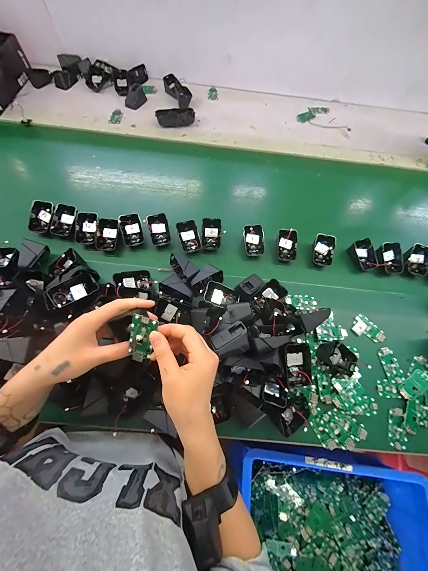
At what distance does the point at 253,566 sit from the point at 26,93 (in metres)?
1.170

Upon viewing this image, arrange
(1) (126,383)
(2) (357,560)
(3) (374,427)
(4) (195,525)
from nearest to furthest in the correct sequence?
(4) (195,525), (1) (126,383), (3) (374,427), (2) (357,560)

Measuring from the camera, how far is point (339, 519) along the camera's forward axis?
0.520 m

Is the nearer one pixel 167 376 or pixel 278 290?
pixel 167 376

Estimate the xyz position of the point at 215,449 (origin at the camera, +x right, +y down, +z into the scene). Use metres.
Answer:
(0.001, 0.192, 0.270)

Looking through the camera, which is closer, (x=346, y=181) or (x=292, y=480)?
(x=292, y=480)

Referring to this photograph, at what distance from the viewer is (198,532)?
223 millimetres

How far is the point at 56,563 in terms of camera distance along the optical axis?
162 mm

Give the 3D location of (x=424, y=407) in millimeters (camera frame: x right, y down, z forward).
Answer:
(387, 225, 423)

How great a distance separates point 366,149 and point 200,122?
0.514m

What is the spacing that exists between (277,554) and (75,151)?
1099 mm

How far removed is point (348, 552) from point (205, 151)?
1.015 m

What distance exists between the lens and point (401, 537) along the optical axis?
51.0 cm

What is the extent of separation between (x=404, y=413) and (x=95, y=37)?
1.325 meters

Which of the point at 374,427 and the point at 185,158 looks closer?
the point at 374,427

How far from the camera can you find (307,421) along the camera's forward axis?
40.3 cm

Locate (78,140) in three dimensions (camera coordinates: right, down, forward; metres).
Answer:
(-0.375, -0.403, 0.638)

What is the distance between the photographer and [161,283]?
1.428 feet

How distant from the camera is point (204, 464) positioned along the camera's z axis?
0.268 meters

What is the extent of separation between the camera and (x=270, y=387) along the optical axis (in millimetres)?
405

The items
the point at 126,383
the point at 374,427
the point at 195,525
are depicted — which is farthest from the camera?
the point at 374,427

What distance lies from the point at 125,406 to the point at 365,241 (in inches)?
23.48

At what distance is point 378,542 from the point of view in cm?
50.5
